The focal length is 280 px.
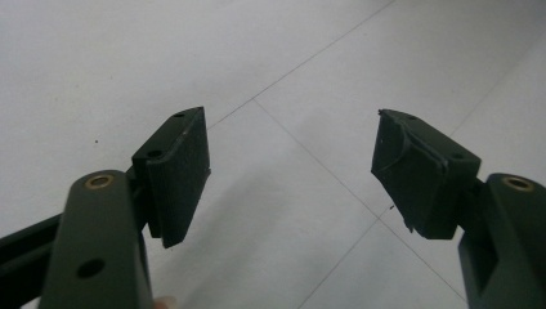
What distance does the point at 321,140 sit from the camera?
0.497 feet

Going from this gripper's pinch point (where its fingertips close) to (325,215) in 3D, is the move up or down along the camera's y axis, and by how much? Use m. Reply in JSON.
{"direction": "down", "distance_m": 0.034}

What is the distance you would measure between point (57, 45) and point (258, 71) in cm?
12.2

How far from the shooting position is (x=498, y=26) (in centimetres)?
20.3

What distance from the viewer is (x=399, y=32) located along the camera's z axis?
19.3 cm

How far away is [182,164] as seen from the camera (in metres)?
0.086

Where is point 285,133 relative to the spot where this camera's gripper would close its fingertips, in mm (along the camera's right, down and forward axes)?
(2, -7, 44)

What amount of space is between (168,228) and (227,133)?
74 mm

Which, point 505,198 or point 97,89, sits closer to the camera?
point 505,198

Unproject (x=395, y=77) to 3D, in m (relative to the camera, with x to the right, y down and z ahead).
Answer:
(0.077, -0.048, 0.175)

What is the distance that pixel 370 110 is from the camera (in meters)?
0.163

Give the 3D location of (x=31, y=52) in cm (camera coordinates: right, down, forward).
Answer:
(-14.2, -6.0, 16.3)

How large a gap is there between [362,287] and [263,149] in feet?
0.258

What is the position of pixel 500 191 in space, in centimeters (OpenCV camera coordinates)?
(5.4, 0.9, 6.6)

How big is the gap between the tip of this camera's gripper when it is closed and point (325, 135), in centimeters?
5.1

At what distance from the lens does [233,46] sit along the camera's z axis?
17.7 cm

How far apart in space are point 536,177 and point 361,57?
0.118 meters

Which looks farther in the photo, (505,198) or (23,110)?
(23,110)

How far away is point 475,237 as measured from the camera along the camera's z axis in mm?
68

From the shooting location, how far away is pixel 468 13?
207 mm

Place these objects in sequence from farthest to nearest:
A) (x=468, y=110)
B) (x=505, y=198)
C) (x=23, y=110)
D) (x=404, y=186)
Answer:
(x=468, y=110) > (x=23, y=110) > (x=404, y=186) > (x=505, y=198)

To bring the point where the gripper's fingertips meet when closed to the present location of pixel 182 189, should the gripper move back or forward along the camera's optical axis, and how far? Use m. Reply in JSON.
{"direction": "back", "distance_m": 0.021}

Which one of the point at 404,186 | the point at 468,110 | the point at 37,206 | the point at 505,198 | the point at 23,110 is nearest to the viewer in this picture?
the point at 505,198

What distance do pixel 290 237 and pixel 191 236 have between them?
0.147ft

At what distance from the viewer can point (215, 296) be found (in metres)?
0.115

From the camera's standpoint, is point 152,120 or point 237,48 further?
point 237,48

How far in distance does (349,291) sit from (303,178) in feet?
0.179
